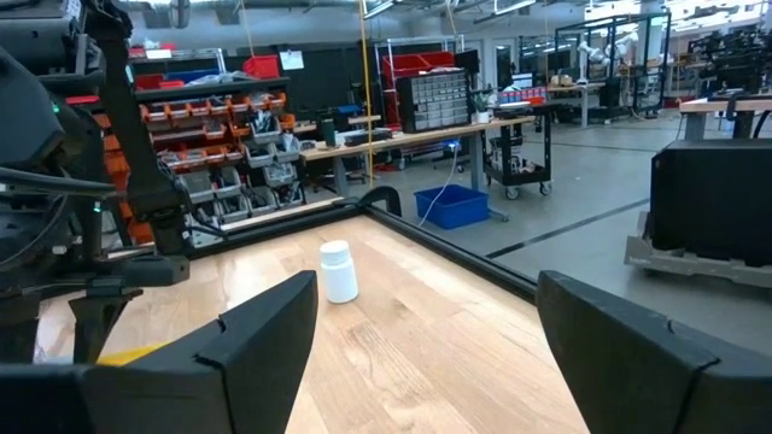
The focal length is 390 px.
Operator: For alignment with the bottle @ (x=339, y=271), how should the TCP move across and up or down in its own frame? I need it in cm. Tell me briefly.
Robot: It's 6.9 centimeters to the left and 16.9 centimeters down.
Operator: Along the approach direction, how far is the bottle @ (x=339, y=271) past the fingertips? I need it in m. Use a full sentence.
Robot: To be level with the bottle @ (x=339, y=271), the gripper must still advance 0.323 meters.
